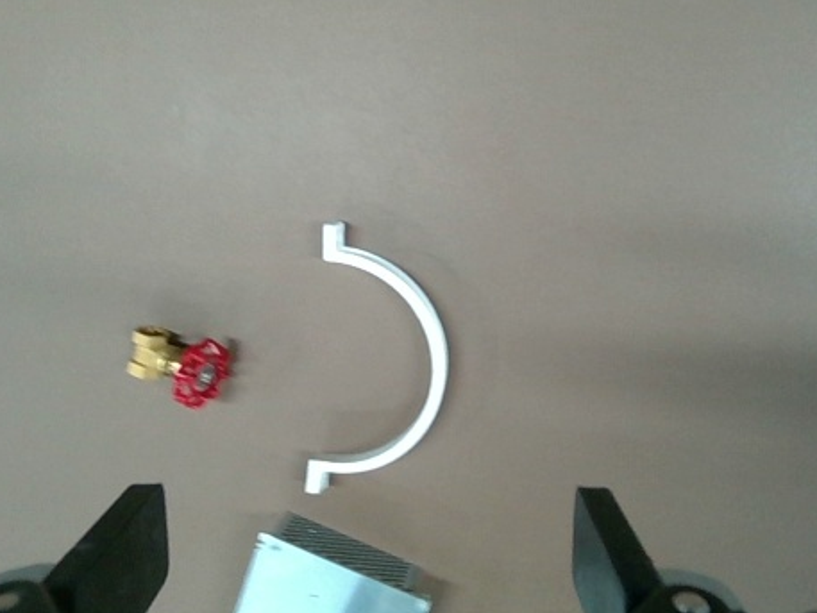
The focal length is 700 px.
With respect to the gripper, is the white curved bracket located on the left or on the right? left
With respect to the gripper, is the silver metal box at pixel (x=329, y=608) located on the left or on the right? left
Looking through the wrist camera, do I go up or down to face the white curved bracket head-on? up
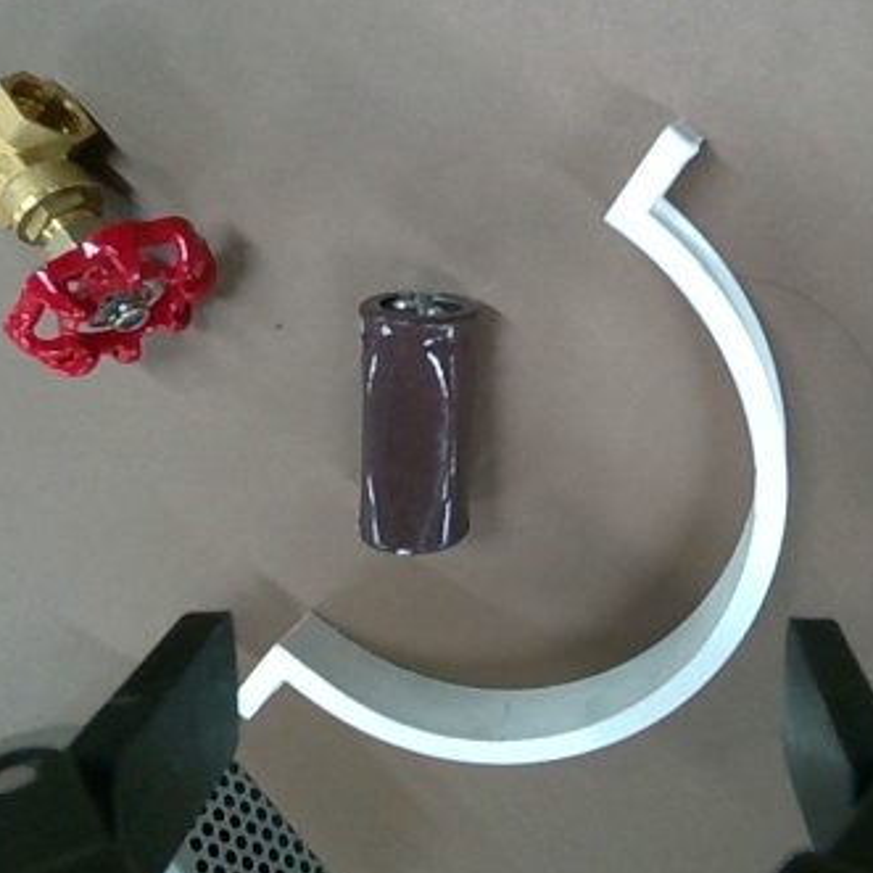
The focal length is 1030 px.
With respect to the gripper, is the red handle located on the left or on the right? left
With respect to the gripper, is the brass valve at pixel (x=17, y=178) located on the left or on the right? left
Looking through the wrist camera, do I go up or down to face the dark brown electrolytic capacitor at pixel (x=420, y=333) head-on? up
